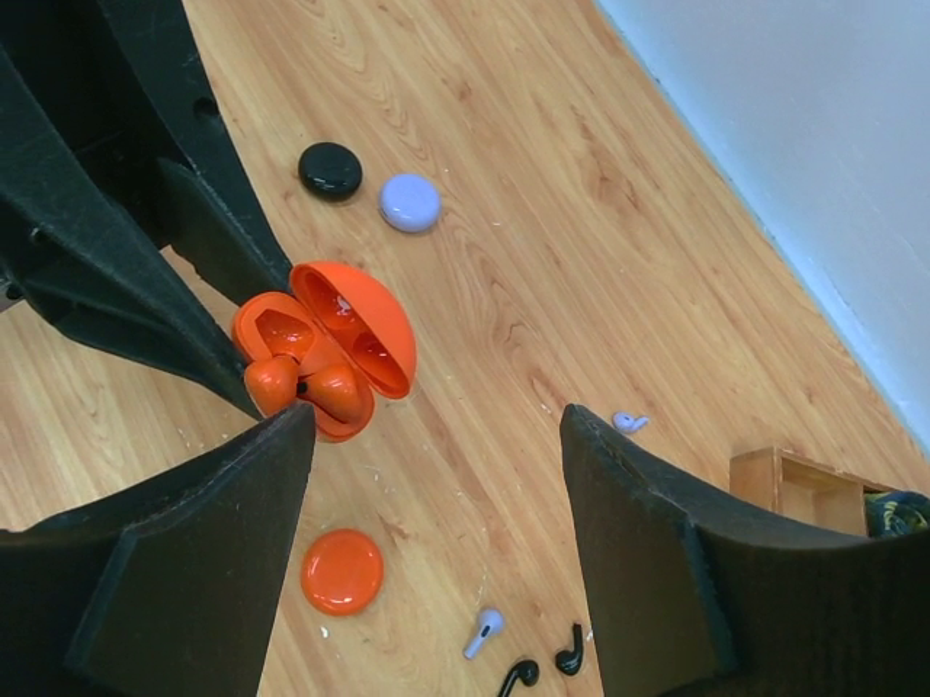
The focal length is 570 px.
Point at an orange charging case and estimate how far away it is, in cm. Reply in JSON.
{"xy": [337, 341], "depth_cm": 16.3}
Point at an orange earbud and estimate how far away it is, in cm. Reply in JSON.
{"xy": [272, 376], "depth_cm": 14.6}
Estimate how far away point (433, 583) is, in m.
0.365
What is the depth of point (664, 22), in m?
0.636
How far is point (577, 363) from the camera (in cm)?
46.5
